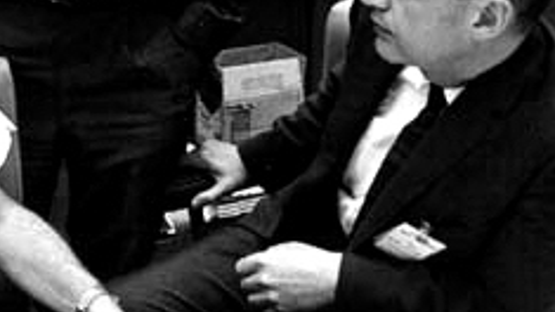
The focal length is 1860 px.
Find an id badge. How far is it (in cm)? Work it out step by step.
Pixel: (409, 242)
Edge pixels: (374, 242), (445, 247)
Size in pixels = sqrt((445 - 374)^2 + (247 - 242)^2) = 71 px
Real size ≈ 8.7 cm
Distance from the camera = focal length * real size / size in pixels = 1860 * 8.7 / 71 = 227.9 cm
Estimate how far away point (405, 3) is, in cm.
231.6
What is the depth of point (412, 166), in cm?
225.7
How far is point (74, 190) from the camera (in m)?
2.679
